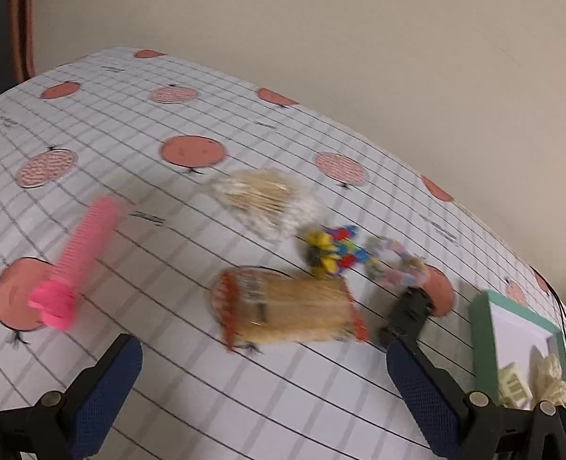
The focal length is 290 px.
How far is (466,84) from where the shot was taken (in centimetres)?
35.1

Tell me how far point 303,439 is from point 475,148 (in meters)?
0.479

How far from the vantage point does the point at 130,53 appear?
0.463 m

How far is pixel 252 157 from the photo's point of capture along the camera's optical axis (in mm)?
318

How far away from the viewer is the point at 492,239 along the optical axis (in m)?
0.389

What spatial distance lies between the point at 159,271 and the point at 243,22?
485 mm

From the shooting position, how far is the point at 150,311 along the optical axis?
0.178 metres

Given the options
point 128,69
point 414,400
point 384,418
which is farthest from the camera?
point 128,69

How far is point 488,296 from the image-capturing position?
24.7 cm

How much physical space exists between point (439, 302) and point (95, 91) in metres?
0.533

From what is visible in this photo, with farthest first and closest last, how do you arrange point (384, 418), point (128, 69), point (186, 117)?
1. point (128, 69)
2. point (186, 117)
3. point (384, 418)

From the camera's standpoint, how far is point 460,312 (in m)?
0.266

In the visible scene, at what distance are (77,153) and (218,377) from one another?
0.879ft

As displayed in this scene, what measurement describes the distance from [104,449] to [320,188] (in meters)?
0.306

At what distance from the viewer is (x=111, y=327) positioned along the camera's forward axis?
6.34 inches

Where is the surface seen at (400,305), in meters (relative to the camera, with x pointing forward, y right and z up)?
(0.216, 0.096, -0.059)

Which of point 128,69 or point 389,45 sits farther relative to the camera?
point 128,69

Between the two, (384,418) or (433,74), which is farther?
(433,74)

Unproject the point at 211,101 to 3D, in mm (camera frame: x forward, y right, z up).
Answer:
(382, -99, 187)

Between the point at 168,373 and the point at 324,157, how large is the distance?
300 millimetres

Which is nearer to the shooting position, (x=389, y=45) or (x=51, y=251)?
(x=51, y=251)

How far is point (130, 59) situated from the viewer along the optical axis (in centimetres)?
43.8

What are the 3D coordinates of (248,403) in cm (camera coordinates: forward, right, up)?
(15.9, -2.0, -10.9)
